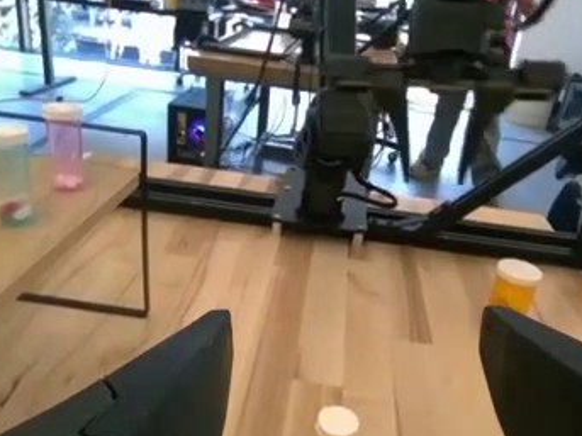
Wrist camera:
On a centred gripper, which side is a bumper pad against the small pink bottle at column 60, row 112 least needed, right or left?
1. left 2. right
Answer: 2. right
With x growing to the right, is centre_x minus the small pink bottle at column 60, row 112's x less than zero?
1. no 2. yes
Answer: 1. no
